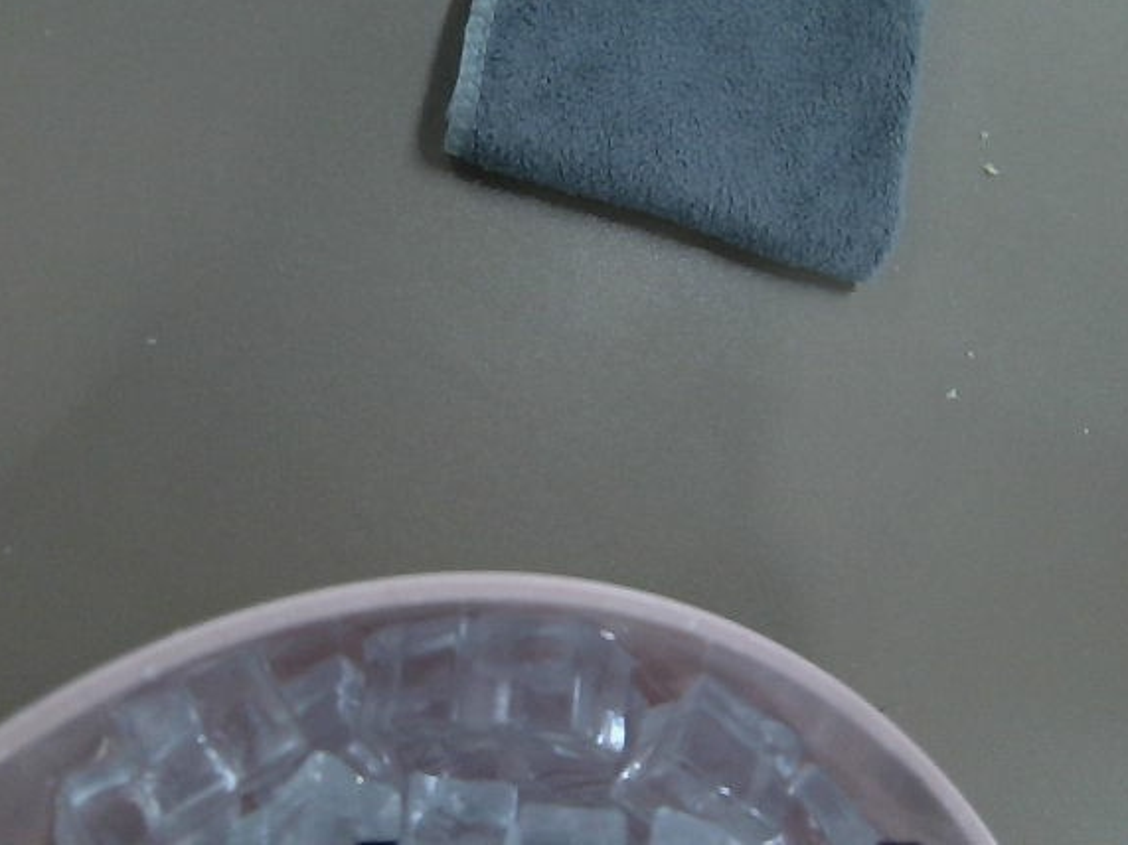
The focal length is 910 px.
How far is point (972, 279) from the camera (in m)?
0.266
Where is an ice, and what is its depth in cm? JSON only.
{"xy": [447, 810], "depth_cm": 15.9}
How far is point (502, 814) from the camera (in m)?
0.161
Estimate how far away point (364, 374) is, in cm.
22.0
